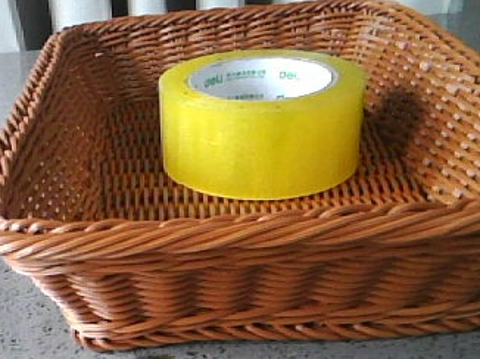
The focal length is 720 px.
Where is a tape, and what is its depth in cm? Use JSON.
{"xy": [262, 122], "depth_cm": 35.6}
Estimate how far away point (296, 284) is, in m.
0.267
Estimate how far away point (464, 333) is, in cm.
28.7
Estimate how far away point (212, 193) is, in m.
0.391
